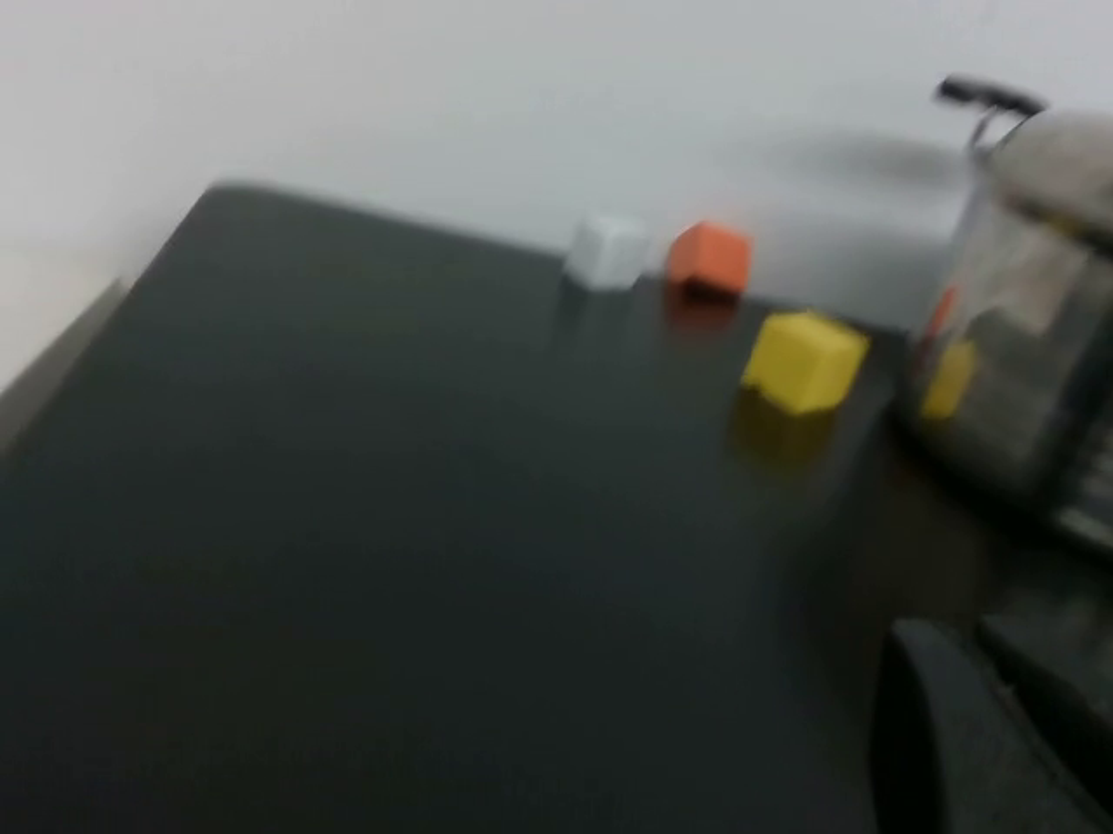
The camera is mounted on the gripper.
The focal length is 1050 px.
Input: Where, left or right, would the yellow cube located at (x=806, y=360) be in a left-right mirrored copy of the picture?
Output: Left
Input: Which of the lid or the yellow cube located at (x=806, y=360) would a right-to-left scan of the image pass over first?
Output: The lid
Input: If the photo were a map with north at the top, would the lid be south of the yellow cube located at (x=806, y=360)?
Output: No
